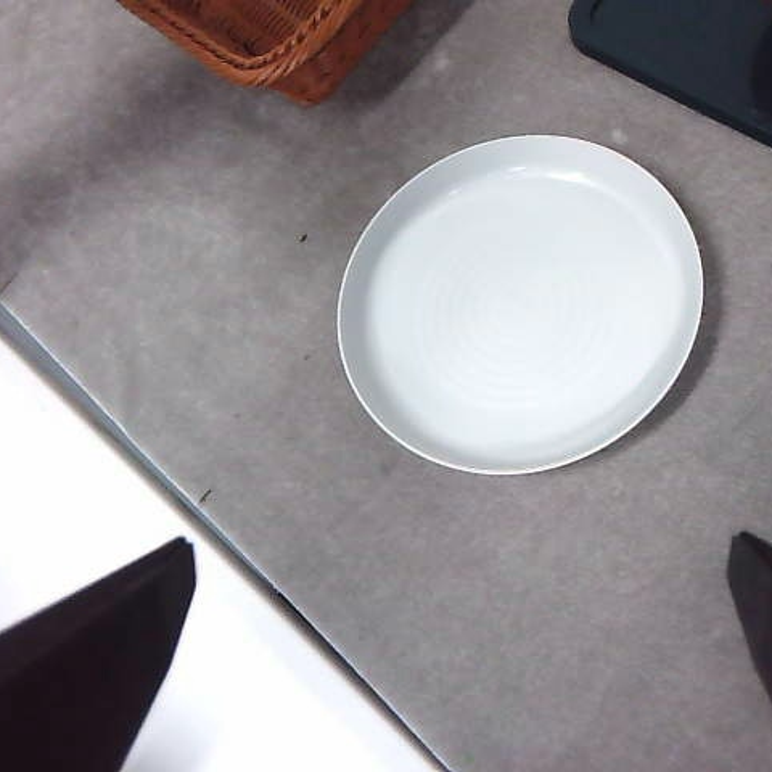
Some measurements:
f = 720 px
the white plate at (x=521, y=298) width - 183 mm
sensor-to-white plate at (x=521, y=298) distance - 376 mm
